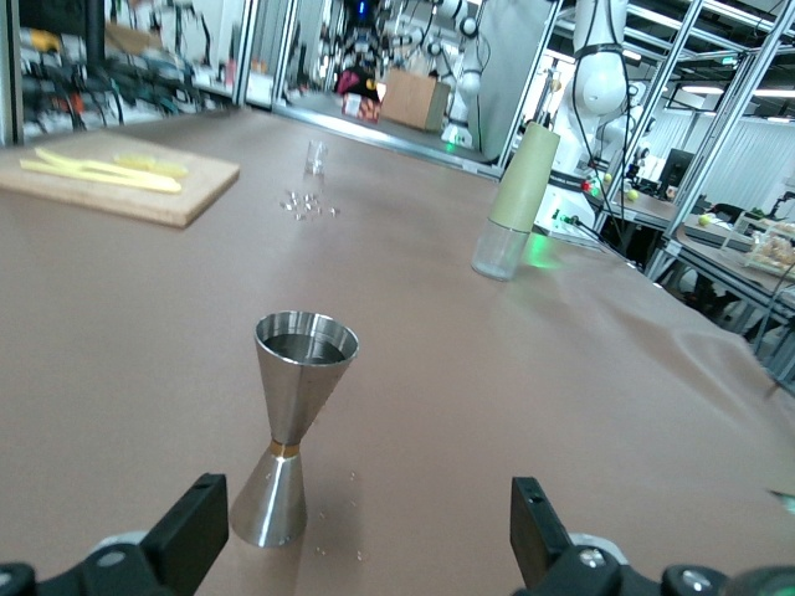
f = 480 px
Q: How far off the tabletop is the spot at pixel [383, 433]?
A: 0.0 cm
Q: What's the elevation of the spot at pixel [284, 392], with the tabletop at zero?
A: 9.5 cm
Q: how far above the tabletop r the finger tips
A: 10.3 cm
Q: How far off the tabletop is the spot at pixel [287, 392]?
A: 9.5 cm
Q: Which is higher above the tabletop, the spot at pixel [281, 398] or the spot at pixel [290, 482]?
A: the spot at pixel [281, 398]
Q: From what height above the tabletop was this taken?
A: 22.5 cm
